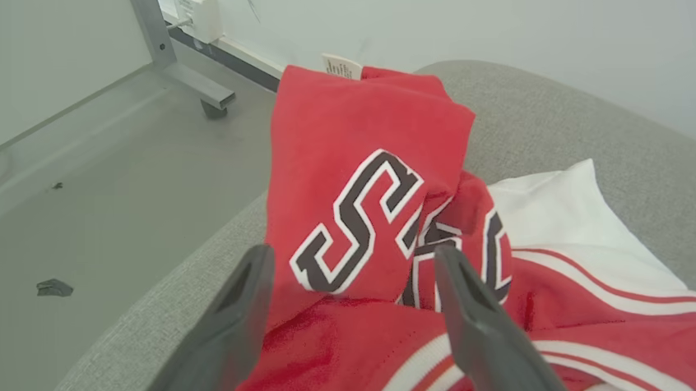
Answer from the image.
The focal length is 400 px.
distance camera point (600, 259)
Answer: about 18.6 centimeters
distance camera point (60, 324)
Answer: about 50.9 centimeters
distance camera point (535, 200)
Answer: about 21.9 centimeters
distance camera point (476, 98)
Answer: about 32.2 centimeters
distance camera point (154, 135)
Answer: about 79.0 centimeters
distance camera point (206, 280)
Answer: about 20.8 centimeters
